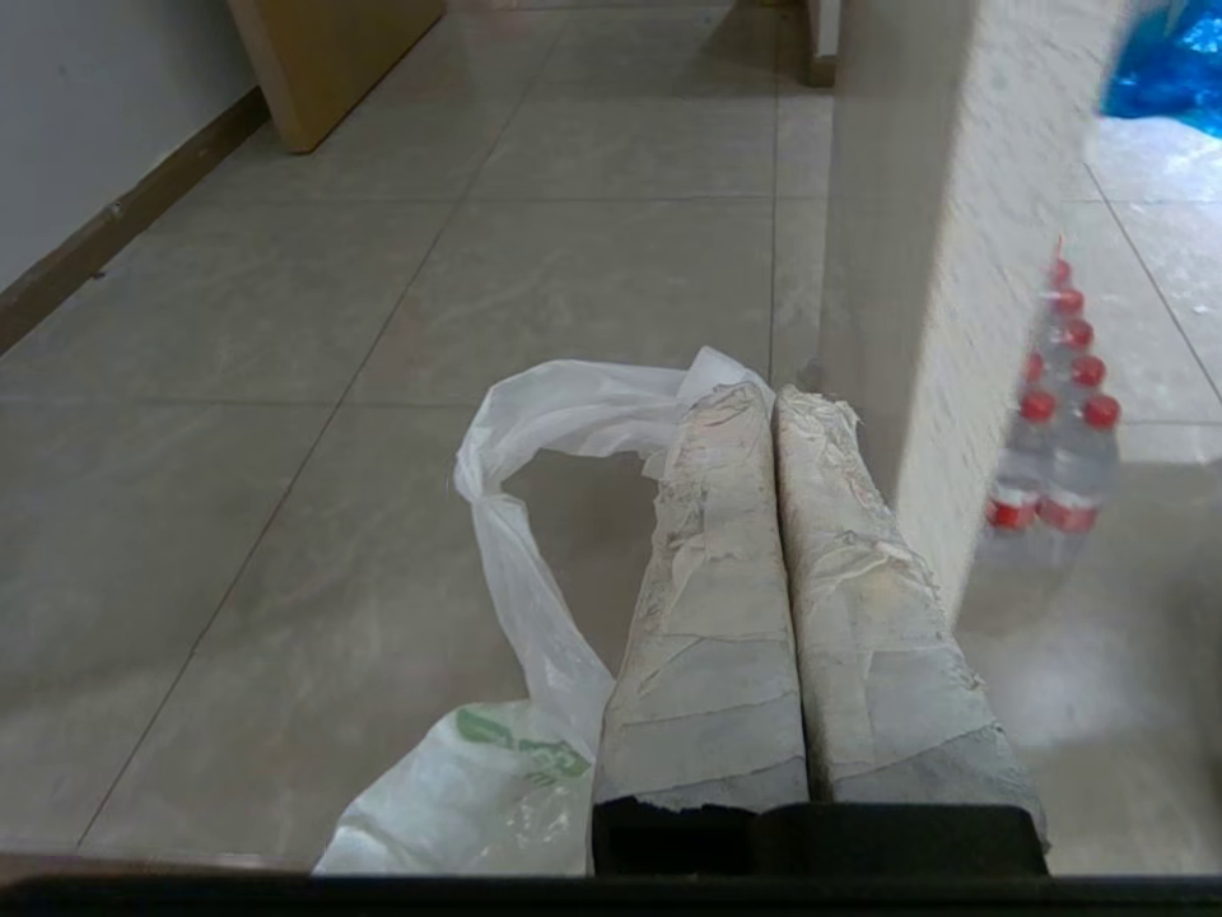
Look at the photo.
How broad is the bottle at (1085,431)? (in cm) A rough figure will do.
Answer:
6 centimetres
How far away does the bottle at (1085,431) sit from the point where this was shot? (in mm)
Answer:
790 millimetres
